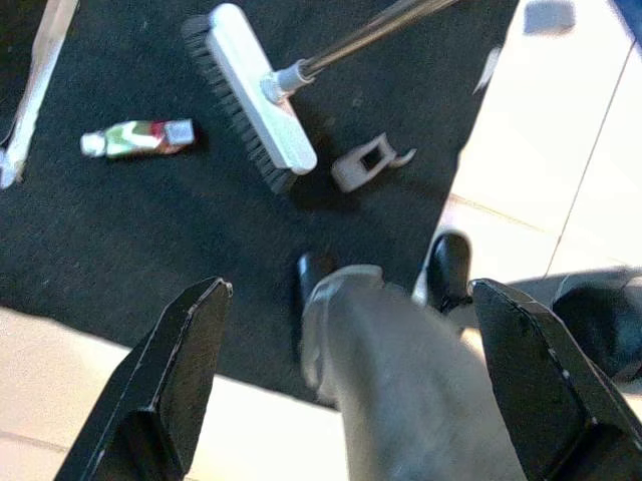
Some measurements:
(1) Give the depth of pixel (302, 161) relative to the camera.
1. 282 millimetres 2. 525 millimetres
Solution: 2. 525 millimetres
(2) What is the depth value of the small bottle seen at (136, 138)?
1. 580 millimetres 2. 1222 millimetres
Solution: 1. 580 millimetres
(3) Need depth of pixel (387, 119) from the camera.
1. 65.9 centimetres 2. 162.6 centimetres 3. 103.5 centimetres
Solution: 1. 65.9 centimetres
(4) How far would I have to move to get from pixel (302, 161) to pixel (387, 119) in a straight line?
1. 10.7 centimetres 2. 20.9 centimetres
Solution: 2. 20.9 centimetres
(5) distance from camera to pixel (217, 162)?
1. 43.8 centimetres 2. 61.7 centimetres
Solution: 2. 61.7 centimetres
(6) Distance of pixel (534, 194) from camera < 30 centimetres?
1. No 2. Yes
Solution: 1. No
